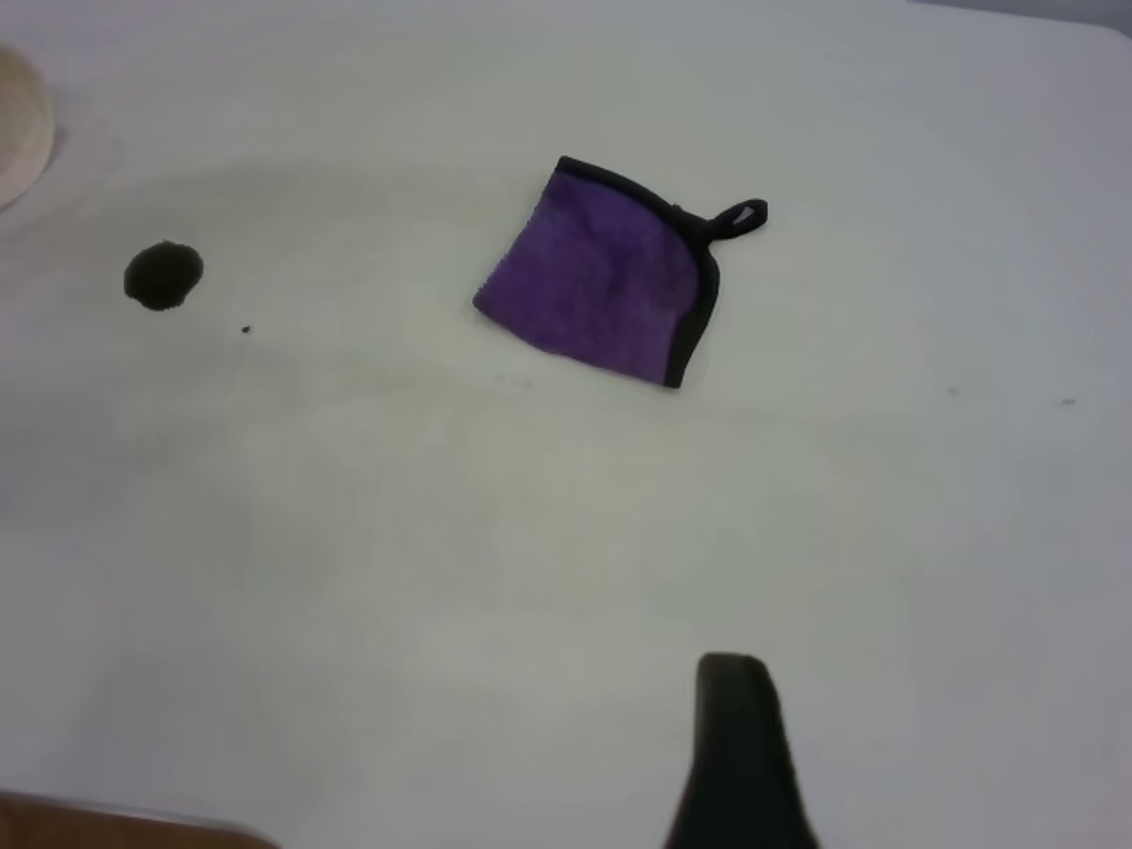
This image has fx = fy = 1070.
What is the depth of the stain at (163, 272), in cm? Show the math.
Physical size: about 4.2 cm
Opposite edges: (140, 303), (184, 246)
Size in the image = sqrt((184 - 140)^2 + (303 - 246)^2) = 72 px
Depth = focal length * physical size / size in the image = 1070 * 4.2 / 72 = 62.4 cm
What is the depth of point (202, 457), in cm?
53.3
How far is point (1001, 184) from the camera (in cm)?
63.8
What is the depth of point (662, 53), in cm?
68.8
